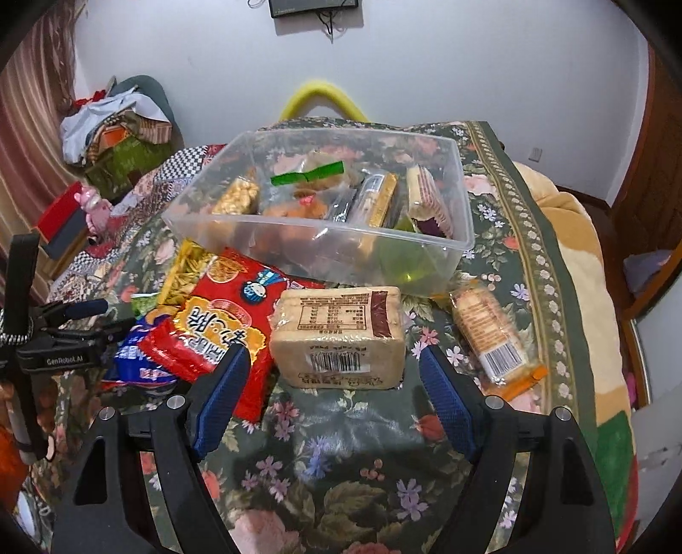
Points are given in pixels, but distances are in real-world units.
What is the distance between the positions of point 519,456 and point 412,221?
17.9cm

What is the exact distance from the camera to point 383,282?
19.5 cm

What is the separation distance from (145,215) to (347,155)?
765 mm

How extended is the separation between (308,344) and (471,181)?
30.0 cm

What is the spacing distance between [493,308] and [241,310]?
17.3 centimetres

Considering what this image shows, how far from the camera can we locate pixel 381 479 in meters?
0.119

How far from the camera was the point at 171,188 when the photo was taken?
0.731 meters

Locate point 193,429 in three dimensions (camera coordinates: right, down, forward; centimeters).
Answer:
(-4.2, 4.4, 6.2)

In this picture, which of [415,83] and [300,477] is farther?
[415,83]

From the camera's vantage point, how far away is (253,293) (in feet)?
0.589

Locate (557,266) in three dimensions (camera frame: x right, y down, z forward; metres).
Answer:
(0.216, -0.016, 0.186)

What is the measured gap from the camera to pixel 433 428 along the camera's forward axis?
0.133 metres

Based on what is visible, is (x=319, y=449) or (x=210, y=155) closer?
(x=319, y=449)

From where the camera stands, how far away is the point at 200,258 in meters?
0.216

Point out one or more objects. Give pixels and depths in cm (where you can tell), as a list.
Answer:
- red snack bag [226, 324]: 16.1 cm
- smaller biscuit pack [490, 337]: 14.5 cm
- floral tablecloth [341, 469]: 12.5 cm
- beige wafer block [339, 337]: 12.8 cm
- clear plastic bin [465, 238]

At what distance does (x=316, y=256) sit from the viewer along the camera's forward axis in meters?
0.190

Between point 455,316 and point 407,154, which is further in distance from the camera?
point 407,154

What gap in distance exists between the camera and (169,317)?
0.150 m
